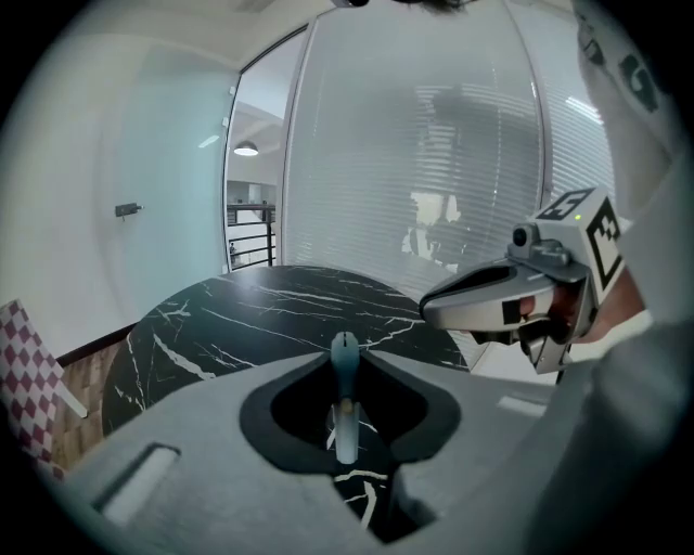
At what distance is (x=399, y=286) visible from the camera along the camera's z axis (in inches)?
26.17

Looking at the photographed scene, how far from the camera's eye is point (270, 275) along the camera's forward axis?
58.9 centimetres

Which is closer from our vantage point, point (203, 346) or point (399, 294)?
point (203, 346)

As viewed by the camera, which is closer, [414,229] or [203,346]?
[203,346]

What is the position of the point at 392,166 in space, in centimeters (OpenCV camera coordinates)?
(16.6, -41.0, 53.8)

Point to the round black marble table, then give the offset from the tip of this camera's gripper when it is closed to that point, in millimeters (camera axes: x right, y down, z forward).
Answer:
(251, 314), offset (-252, 47, 263)

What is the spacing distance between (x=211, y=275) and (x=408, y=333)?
1.80 meters

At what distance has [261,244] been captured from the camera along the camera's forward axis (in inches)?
86.16

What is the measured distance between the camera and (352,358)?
0.10 meters

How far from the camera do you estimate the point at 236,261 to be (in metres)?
1.90

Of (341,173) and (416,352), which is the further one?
(341,173)

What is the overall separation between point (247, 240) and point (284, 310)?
6.688 feet

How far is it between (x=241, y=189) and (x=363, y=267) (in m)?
3.19

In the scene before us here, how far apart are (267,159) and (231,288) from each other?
2.77 m

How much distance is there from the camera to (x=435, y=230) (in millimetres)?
539

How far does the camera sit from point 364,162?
578 mm

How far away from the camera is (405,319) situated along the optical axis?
0.44 metres

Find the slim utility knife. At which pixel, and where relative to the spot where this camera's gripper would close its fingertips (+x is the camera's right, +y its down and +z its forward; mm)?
(345, 396), offset (-10, 30, -12)

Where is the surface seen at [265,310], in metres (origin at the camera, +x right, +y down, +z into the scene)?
(-0.217, 0.093, 0.397)
